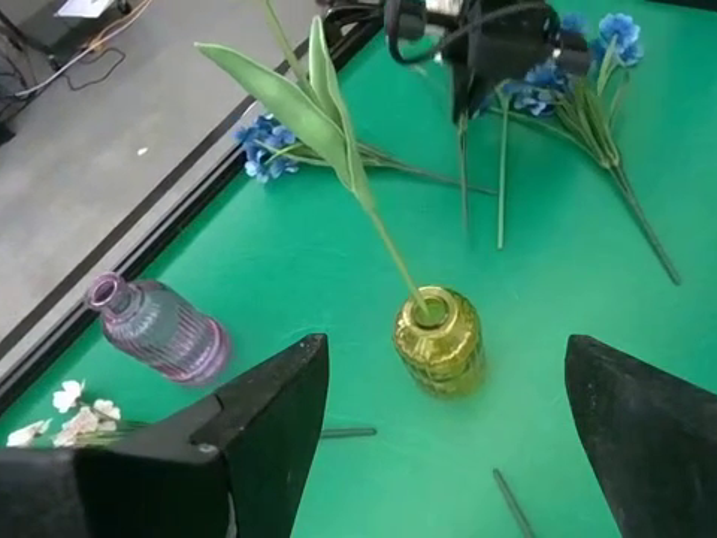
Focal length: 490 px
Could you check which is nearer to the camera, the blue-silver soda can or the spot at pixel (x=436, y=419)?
no blue-silver soda can visible
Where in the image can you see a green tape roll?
no green tape roll in view
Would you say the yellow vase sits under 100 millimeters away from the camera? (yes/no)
no
